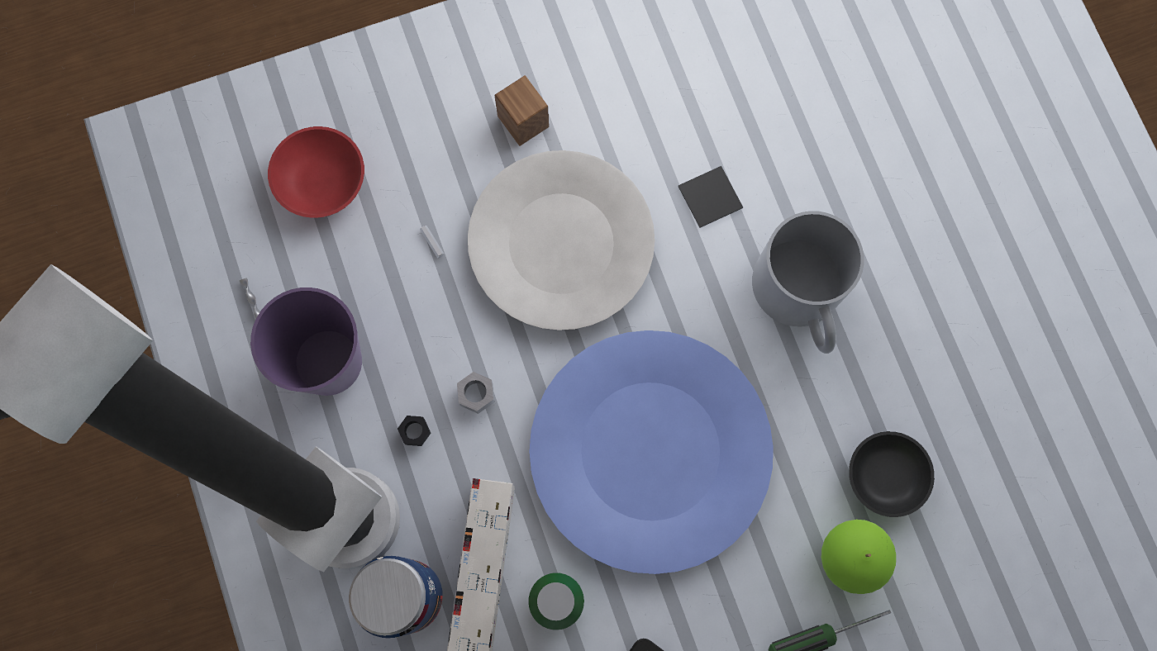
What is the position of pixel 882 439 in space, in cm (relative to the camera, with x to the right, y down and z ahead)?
(27.8, 10.5, 109.5)

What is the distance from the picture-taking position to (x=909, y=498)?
108.8cm

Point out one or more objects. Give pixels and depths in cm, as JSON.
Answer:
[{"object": "nut", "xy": [407, 424], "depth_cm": 109.6}, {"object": "block", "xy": [521, 110], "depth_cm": 112.0}]

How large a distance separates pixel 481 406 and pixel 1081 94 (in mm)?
668

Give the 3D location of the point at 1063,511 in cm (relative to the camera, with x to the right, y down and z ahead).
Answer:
(44.4, 17.1, 109.5)

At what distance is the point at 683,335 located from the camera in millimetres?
1114

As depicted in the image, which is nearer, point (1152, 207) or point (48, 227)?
point (1152, 207)

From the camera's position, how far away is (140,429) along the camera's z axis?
707 millimetres

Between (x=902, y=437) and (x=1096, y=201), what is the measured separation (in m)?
0.31

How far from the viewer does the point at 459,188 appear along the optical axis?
1159 mm

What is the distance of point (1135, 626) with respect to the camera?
107.3 centimetres

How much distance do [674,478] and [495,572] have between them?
7.35 inches

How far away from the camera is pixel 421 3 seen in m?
2.02

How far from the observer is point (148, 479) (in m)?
1.84

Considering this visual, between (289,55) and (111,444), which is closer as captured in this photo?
(289,55)

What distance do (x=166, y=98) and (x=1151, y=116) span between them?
5.211ft

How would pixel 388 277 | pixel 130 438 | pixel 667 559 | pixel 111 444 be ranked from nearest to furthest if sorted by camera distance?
pixel 130 438 → pixel 667 559 → pixel 388 277 → pixel 111 444

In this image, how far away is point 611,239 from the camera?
3.756 feet
